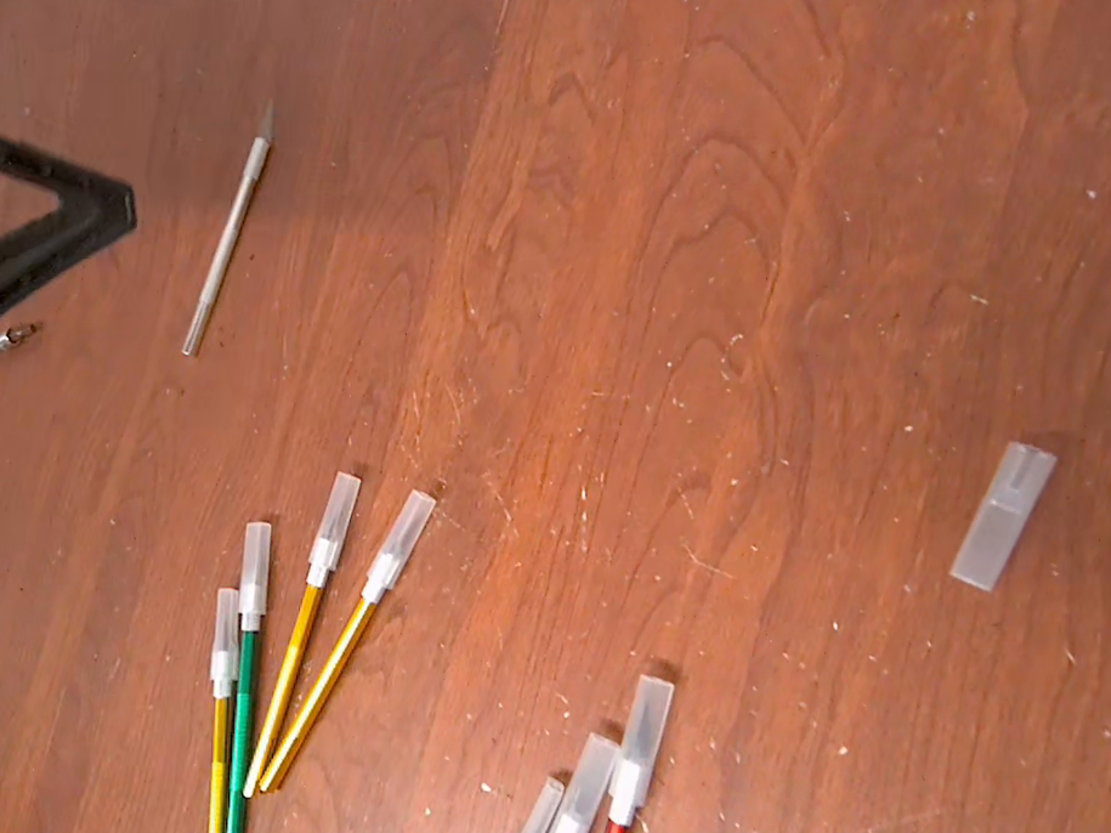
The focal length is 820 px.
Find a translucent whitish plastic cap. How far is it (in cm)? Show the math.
Position in the image: (418, 502)
Opposite edges: (370, 602), (424, 493)
Span in the image = sqrt((424 - 370)^2 + (602 - 493)^2) = 122 px
Real span: about 4.8 cm
Depth = focal length * real span / span in the image = 820 * 4.8 / 122 = 32.3 cm
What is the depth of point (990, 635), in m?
0.241
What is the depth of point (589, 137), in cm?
33.6
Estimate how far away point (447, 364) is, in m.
0.354
